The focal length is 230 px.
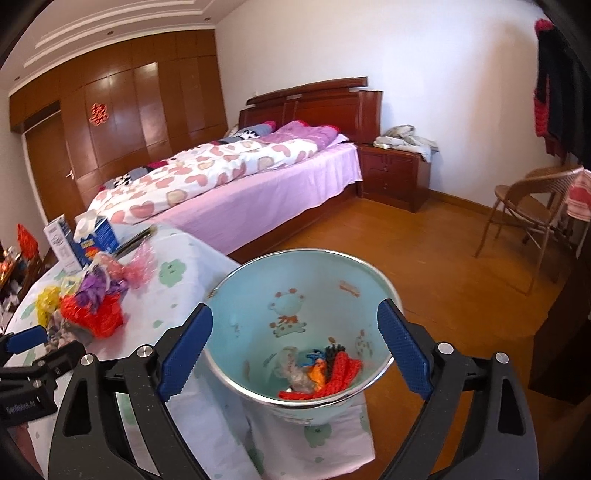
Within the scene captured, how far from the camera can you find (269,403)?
151 mm

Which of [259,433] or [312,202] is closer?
[259,433]

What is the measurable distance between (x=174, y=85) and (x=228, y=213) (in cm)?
311.1

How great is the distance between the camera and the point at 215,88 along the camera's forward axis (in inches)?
121.52

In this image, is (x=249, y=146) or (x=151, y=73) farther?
(x=151, y=73)

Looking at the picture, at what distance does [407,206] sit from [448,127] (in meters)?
0.802

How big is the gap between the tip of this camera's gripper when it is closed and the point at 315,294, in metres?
0.236

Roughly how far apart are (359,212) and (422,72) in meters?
1.377

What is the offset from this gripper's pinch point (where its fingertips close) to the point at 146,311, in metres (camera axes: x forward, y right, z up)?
(0.100, -0.180, -0.047)

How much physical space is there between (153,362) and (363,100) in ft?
6.890

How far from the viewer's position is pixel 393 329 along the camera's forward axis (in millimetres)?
90

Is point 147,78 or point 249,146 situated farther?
point 147,78

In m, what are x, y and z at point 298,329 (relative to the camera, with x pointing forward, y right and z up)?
(0.400, 0.012, -0.160)

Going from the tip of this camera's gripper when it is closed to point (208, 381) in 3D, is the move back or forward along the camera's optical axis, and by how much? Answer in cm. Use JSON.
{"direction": "forward", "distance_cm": 7.3}

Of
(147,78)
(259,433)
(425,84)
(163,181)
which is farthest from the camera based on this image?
(147,78)

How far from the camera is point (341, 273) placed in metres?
0.318

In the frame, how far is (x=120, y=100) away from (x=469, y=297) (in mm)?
4255

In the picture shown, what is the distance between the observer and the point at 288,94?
7.287 feet

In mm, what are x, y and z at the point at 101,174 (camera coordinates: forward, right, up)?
(2311, -2745, 986)

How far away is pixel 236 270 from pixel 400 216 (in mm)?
1581

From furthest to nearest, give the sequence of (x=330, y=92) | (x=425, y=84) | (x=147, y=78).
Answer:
(x=147, y=78) > (x=330, y=92) > (x=425, y=84)

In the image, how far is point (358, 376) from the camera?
298 mm

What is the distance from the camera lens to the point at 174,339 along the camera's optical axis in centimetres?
7.6

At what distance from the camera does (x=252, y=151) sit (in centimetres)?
130.1

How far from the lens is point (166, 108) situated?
2.663 meters

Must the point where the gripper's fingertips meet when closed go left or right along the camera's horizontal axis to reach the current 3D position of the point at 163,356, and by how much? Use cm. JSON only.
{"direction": "left", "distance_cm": 4.8}

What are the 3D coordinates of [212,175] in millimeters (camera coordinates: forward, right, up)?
(1128, -424, 354)
